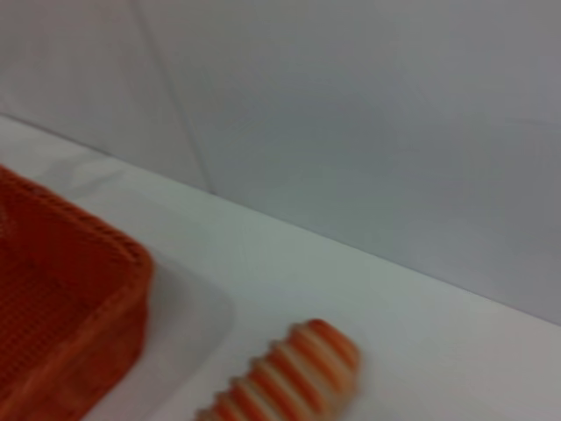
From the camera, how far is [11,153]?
696 mm

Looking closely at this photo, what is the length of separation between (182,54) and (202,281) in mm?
193

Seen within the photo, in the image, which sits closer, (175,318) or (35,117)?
(175,318)

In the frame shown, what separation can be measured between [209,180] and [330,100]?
0.691 feet

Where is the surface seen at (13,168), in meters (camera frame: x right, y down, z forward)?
(-0.340, -0.054, 0.669)

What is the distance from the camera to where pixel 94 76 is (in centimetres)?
54.9

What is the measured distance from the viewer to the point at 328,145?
0.399m

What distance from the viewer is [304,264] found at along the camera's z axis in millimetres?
460

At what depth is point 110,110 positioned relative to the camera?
0.576 meters

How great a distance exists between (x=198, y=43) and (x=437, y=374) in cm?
30.0

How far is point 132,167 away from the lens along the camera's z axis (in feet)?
2.043

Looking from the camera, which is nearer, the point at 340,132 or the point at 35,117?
the point at 340,132

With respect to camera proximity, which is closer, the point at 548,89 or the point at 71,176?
the point at 548,89

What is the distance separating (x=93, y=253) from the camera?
0.422m

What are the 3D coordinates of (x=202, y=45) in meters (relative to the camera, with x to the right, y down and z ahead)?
(-0.065, -0.129, 0.413)

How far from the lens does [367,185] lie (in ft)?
1.319

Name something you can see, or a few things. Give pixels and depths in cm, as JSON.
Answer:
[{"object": "orange basket", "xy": [61, 307], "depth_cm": 46.2}, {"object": "long bread", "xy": [289, 378], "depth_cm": 34.4}]

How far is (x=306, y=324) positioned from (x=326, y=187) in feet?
0.384
